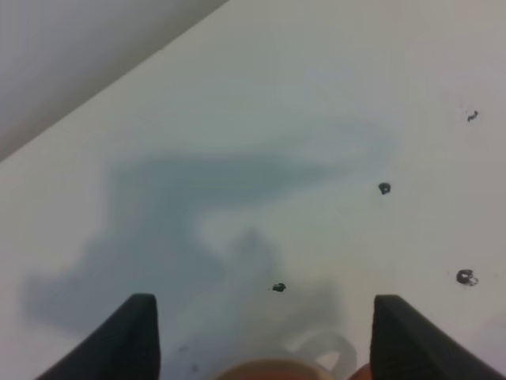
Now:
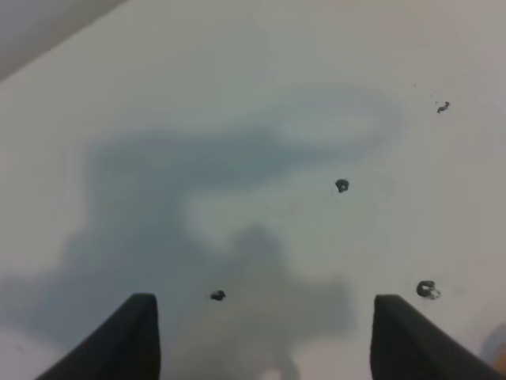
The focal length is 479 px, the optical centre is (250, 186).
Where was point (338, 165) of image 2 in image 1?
[380, 171]
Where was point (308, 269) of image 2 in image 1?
[358, 262]
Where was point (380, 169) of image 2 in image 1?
[418, 173]
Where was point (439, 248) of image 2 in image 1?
[476, 241]
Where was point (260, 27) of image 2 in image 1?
[302, 50]
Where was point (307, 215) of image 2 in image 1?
[355, 215]
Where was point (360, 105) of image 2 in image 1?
[397, 117]
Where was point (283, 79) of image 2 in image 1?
[326, 96]
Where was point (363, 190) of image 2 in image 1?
[404, 192]
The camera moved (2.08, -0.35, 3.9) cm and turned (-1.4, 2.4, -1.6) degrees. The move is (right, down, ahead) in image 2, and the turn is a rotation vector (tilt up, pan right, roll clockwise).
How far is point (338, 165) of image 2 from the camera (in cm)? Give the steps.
In image 1: (380, 171)
Lens distortion: small
Without the rotation = (380, 171) rotated by (1.4, -2.4, 1.6) degrees = (359, 163)
Shift in x = 359 - 338 = 21 px
Pixels from centre = 359 - 250 = 109 px
Depth = (focal length * move right - pixels from centre * move ahead) / shift = (479 * 2.08 - 109 * 3.9) / 21 = (996.32 - 425.1) / 21 = 571.22 / 21 = 27.2 cm
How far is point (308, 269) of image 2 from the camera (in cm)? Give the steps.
In image 1: (358, 262)
Lens distortion: small
Without the rotation = (358, 262) rotated by (1.4, -2.4, 1.6) degrees = (335, 252)
Shift in x = 335 - 308 = 27 px
Pixels from centre = 335 - 250 = 85 px
Depth = (focal length * move right - pixels from centre * move ahead) / shift = (479 * 2.08 - 85 * 3.9) / 27 = (996.32 - 331.5) / 27 = 664.82 / 27 = 24.6 cm
